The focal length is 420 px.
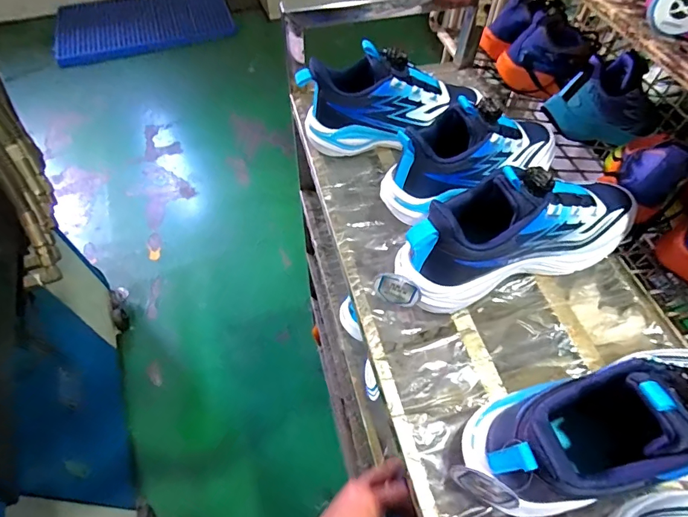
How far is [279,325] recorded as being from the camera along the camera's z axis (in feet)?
4.71

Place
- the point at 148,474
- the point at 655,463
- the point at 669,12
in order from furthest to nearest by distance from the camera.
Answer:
the point at 148,474 → the point at 669,12 → the point at 655,463

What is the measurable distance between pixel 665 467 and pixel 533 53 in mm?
636

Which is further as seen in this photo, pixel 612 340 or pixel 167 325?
pixel 167 325

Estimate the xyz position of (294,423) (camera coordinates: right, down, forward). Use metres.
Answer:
(-0.144, 0.475, 1.221)

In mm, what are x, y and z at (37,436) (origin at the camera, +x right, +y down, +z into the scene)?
(-557, 324, 768)

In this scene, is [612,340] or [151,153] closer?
[612,340]

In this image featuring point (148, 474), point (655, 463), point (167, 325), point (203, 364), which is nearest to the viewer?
point (655, 463)

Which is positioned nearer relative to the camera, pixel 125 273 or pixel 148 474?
pixel 148 474

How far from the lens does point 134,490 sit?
1124 mm

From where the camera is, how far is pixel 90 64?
2177mm

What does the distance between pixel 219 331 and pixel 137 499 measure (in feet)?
1.73

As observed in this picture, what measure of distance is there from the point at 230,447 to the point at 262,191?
0.98 m

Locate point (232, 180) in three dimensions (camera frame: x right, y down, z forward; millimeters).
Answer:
(-470, -327, 1784)

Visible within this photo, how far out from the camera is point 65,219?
5.513 ft

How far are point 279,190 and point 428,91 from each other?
1247 mm

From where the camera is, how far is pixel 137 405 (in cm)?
122.6

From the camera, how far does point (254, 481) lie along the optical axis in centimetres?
115.2

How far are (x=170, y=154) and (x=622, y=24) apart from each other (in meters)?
1.84

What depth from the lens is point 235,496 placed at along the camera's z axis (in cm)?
114.0

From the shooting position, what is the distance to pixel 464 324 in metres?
0.43

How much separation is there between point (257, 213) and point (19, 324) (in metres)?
1.22

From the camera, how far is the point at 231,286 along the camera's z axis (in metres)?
1.60
